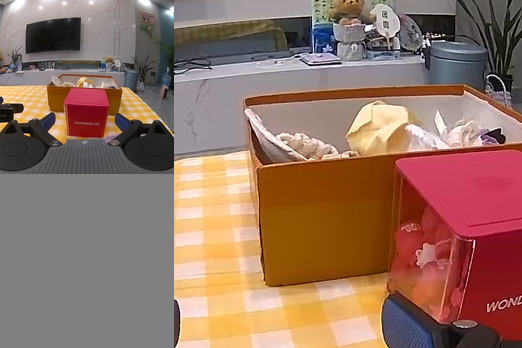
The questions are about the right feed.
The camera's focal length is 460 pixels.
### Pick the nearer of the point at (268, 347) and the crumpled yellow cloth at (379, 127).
the point at (268, 347)

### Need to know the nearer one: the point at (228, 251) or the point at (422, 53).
the point at (228, 251)

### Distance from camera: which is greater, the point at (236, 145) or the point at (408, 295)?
the point at (236, 145)

